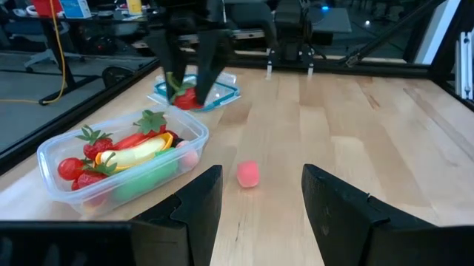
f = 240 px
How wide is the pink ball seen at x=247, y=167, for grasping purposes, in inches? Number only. 1.0
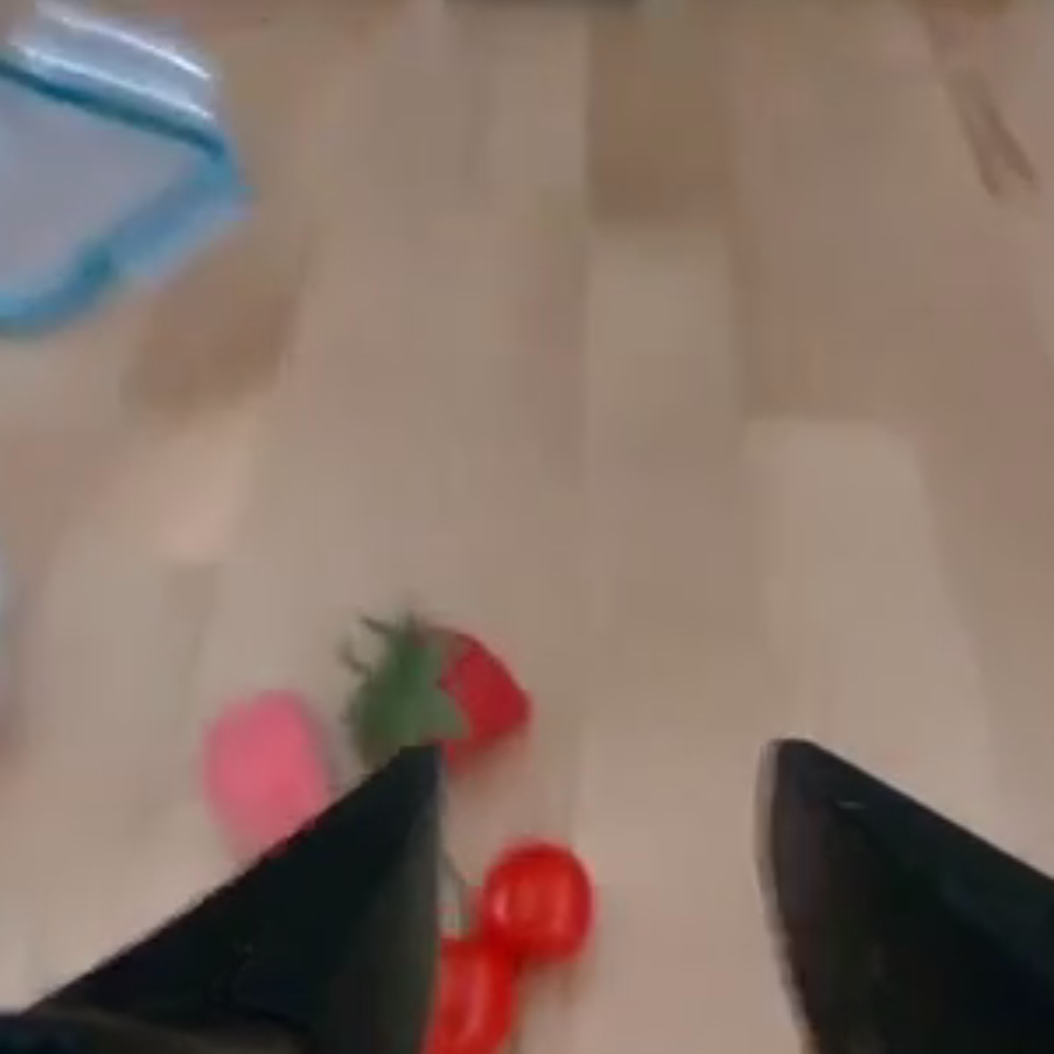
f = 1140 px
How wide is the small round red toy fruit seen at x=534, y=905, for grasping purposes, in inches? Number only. 0.9
